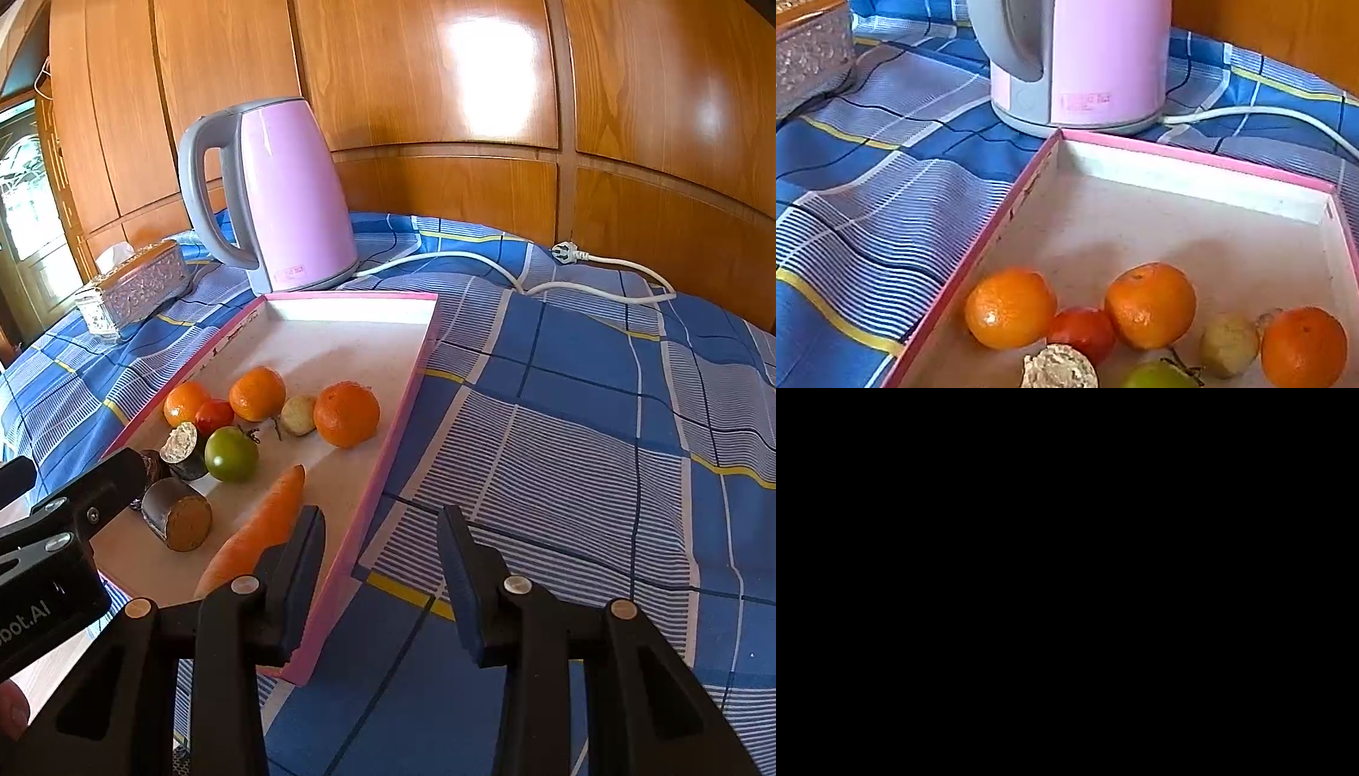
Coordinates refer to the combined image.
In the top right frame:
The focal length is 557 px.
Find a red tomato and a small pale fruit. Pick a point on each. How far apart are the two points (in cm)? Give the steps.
Red tomato: pixel (1084, 331), depth ≈ 22.1 cm
Small pale fruit: pixel (1229, 343), depth ≈ 22.6 cm
Offset across the image ≈ 6.2 cm
Depth offset = 22.6 - 22.1 = 0.5 cm
Total distance = √(offset across the image² + depth offset²) = √(6.2² + 0.5²) = 6.2 cm
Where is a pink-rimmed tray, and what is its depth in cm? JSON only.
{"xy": [1300, 256], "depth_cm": 30.8}
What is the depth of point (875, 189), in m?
0.356
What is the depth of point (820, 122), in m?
0.437
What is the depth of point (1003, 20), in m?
0.314
